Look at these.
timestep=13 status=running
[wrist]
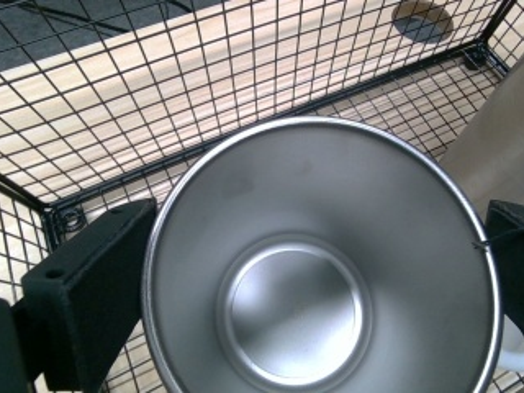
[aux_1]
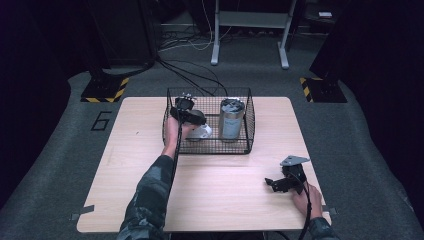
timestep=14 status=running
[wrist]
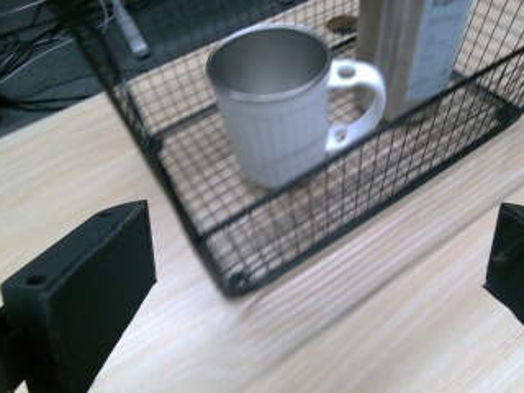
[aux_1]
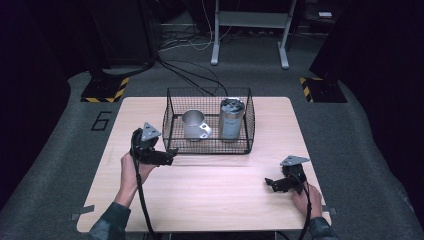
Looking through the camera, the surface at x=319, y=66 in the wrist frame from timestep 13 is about twenty-six centimetres away.
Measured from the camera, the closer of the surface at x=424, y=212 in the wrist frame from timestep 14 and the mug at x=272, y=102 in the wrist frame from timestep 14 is the mug at x=272, y=102 in the wrist frame from timestep 14.
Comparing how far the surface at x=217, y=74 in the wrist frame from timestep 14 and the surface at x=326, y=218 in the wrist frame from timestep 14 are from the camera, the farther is the surface at x=326, y=218 in the wrist frame from timestep 14.
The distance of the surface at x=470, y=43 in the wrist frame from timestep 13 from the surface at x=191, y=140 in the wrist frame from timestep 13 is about twenty-one centimetres.
